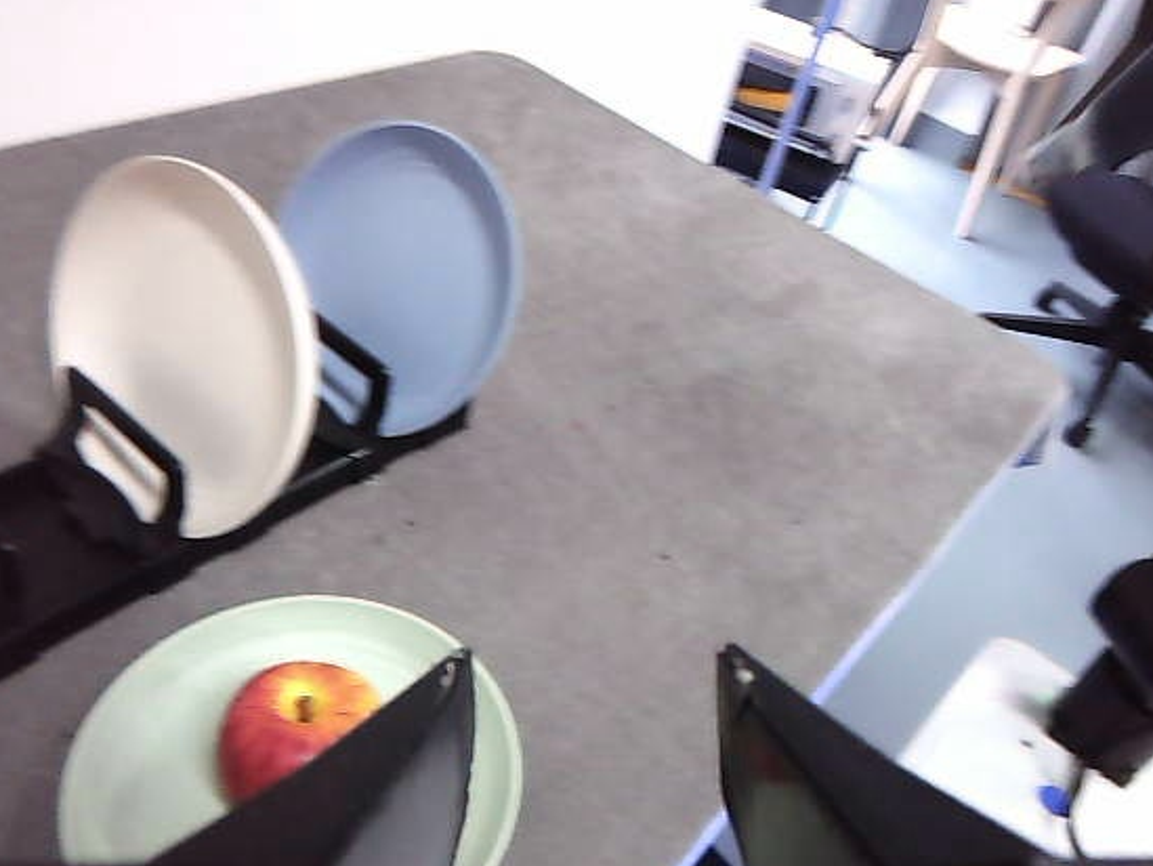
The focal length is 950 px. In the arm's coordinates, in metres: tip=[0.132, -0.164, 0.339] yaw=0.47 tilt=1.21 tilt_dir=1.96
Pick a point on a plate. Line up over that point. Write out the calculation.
Plate: pixel (141, 749)
Where the gripper would land: below the image
Offset right in the image: about -0.152 m
Offset up in the image: about 0.174 m
Image right, in the arm's axes = (cos(yaw), sin(yaw)) = (cos(0.47), sin(0.47)) = (0.892, 0.453)
Image up, in the arm's axes = (-sin(yaw), cos(yaw)) = (-0.453, 0.892)
Move = offset right * image right + offset up * image up = -0.152 * (0.892, 0.453) + 0.174 * (-0.453, 0.892) = (-0.214, 0.086) m
Target = tip + move = (0.132, -0.164) + (-0.214, 0.086) = (-0.082, -0.078) m
Length of the move = sqrt((-0.214)^2 + 0.086^2) = 0.231 m
Lined up before moving (within 0.02 m)? 0.231 >= 0.02, so no
